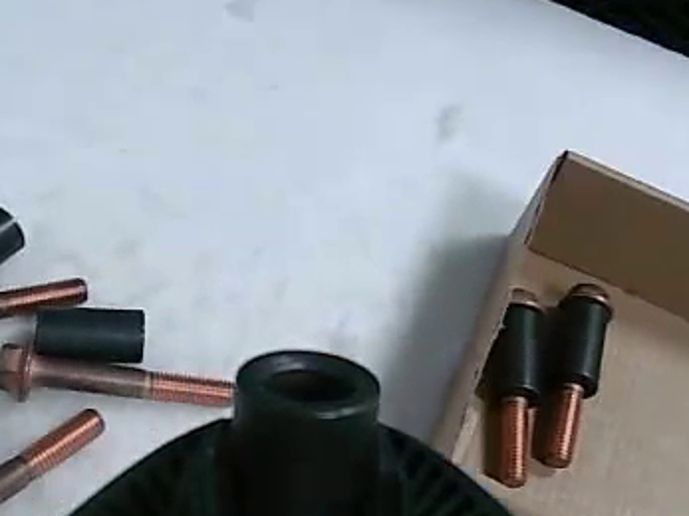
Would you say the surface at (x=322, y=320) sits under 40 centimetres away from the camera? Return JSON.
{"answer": true}
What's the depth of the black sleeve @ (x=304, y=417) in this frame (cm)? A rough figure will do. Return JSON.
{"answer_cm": 12}
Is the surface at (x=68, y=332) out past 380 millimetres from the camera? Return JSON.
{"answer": false}
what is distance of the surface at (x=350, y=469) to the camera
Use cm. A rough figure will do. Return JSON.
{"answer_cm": 12}
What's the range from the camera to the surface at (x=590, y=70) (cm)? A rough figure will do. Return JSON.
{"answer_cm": 44}
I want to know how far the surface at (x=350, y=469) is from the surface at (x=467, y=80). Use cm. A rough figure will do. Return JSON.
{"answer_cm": 32}
